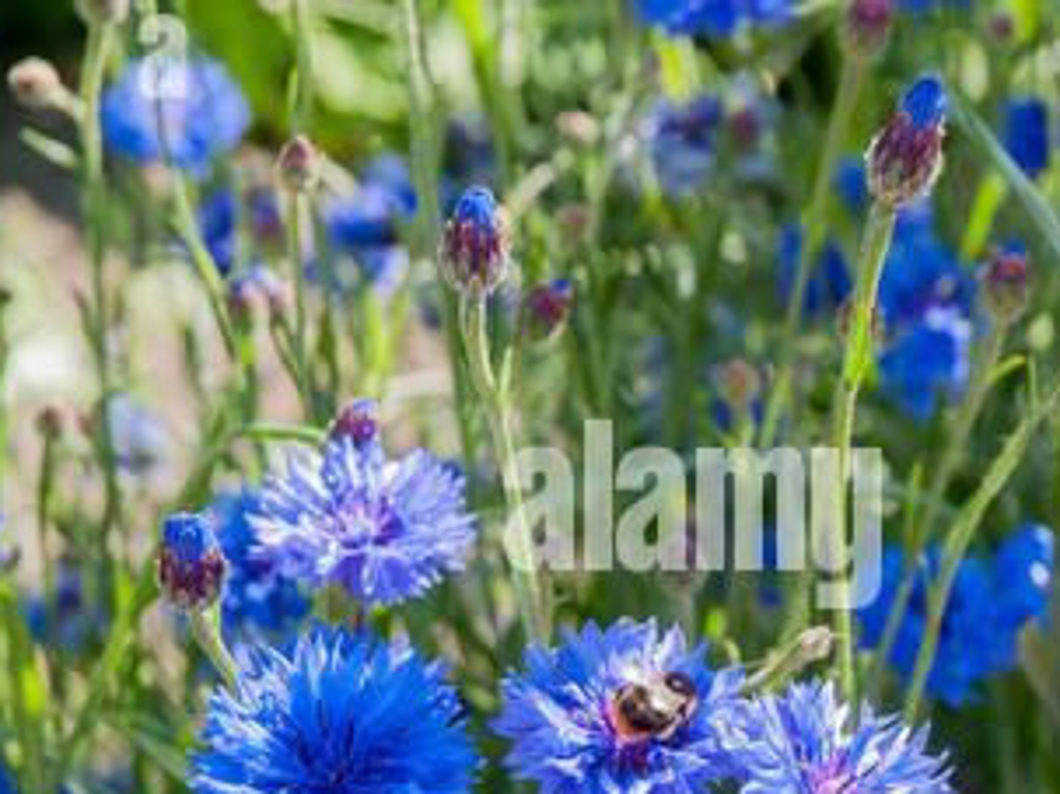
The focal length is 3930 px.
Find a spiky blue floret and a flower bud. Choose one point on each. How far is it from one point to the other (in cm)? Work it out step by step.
Spiky blue floret: pixel (334, 753), depth ~ 60.3 cm
Flower bud: pixel (911, 145), depth ~ 63.0 cm
Gap in the image plane ~ 13.2 cm
Depth gap = 63.0 - 60.3 = 2.7 cm
Straight-line distance = sqrt(gap in the image plane**2 + depth gap**2) = sqrt(13.2**2 + 2.7**2) = 13.5 cm
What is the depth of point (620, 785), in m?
0.598
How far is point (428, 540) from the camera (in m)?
0.650
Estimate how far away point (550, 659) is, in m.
0.610
